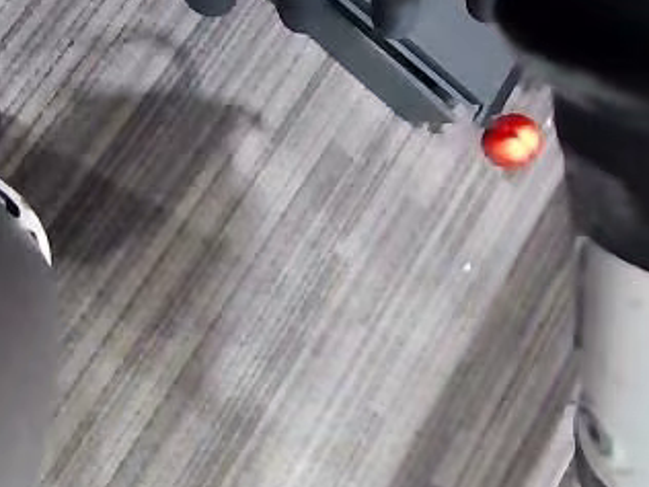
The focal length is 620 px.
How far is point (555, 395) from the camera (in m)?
0.761
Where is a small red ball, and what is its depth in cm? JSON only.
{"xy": [510, 142], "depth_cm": 65.5}
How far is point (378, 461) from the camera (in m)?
0.676
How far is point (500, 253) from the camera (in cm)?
72.0
